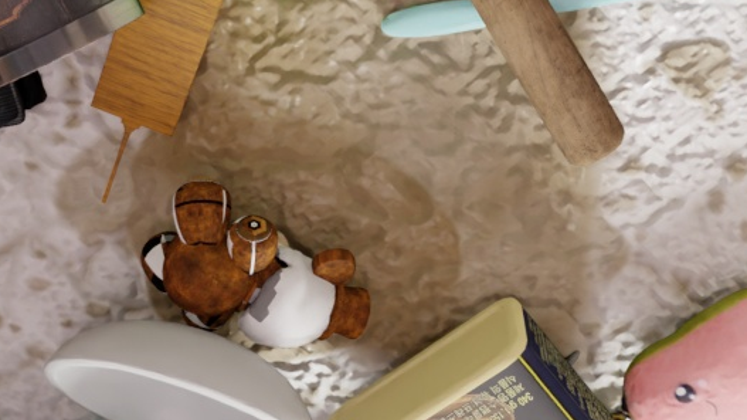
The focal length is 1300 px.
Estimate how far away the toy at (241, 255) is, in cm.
66.8
